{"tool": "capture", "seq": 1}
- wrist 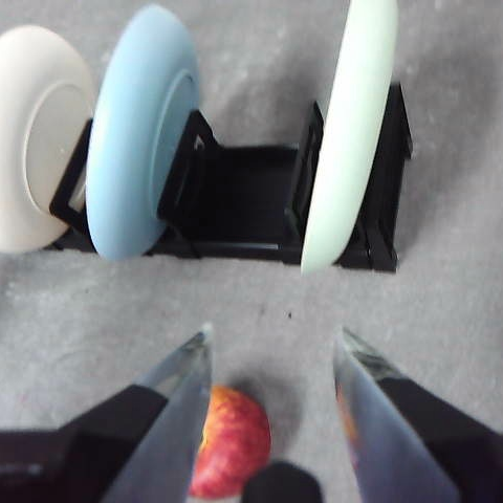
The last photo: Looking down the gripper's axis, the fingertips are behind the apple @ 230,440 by 11.3 centimeters.
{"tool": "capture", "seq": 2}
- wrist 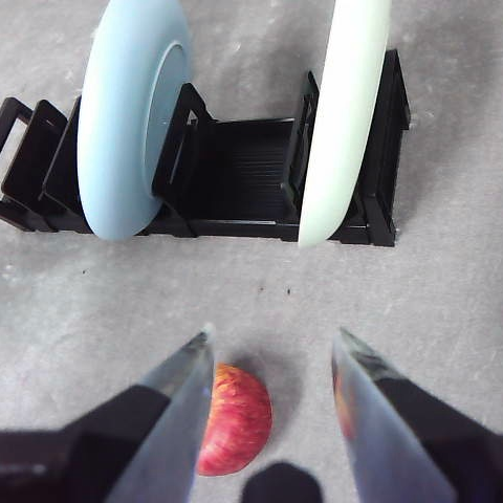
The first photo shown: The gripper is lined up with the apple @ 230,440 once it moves 2.7 centimeters left and 14.2 centimeters down.
